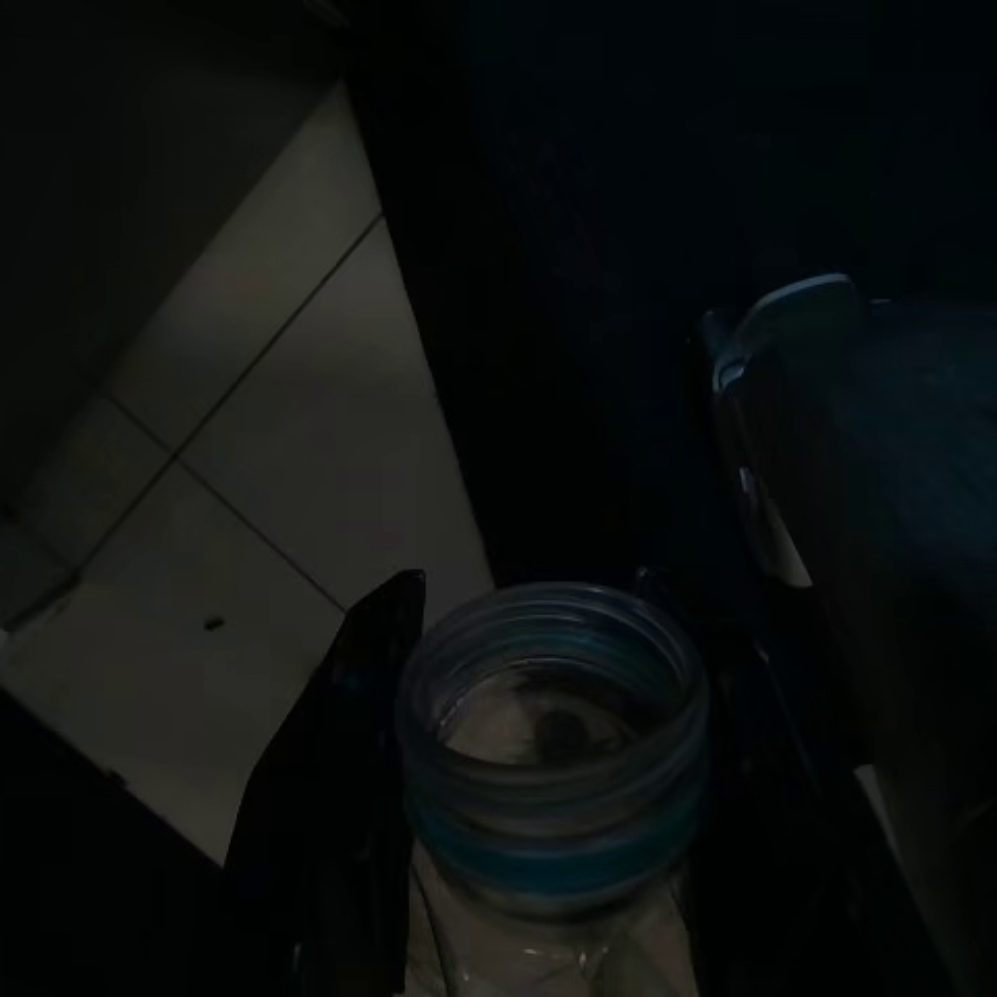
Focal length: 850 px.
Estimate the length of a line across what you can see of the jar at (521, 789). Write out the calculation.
Actual size ≈ 2.5 cm
Endpoints: (408, 789), (703, 789)
Size in the image = 703 - 408 = 295 px
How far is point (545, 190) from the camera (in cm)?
52.5
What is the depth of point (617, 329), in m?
0.572
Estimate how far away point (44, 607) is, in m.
0.686
